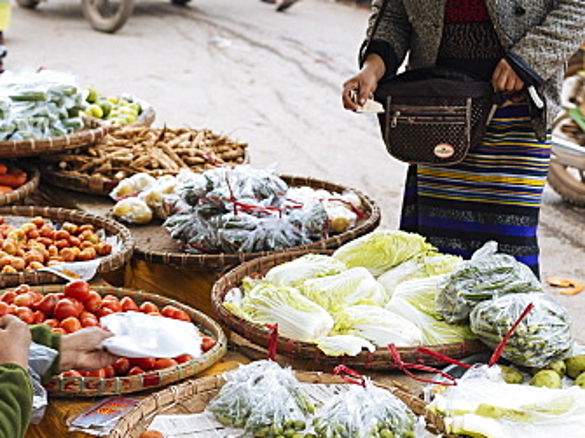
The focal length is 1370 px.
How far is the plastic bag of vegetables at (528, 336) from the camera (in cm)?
364.5
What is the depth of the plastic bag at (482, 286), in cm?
384.4
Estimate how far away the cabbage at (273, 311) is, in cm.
386.5
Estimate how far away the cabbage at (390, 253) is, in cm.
433.6
